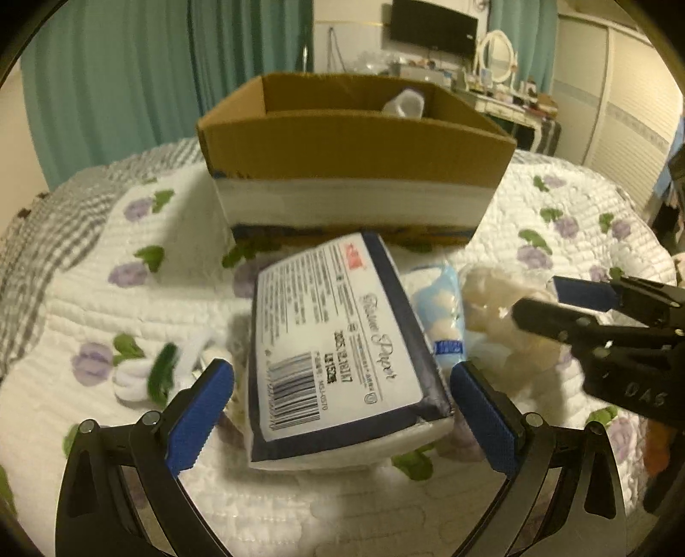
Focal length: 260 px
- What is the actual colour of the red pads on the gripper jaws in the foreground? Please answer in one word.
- Blue
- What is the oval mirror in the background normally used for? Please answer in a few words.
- Viewing one's reflection.
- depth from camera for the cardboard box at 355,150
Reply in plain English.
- The distance from the camera to the cardboard box at 355,150 is 14.3cm.
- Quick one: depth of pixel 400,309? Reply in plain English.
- From the lens, pixel 400,309 is about 10.9cm away.
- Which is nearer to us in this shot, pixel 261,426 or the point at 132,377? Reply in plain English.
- Of pixel 261,426 and the point at 132,377, the lower depth value goes to pixel 261,426.
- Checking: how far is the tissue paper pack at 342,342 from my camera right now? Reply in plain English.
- The camera's distance to the tissue paper pack at 342,342 comes out to 10.4cm.
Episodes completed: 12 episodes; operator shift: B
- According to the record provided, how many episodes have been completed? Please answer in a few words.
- 12 episodes.
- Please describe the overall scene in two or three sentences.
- The photo shows a bed with a white quilted cover decorated with purple flowers and green leaves, on which rest an open cardboard box, a package of tissue paper and several smaller items. Black gripper jaws with blue pads extend into the foreground. Teal curtains, a dark wall-mounted screen and a dressing table with an oval mirror are visible in the background.
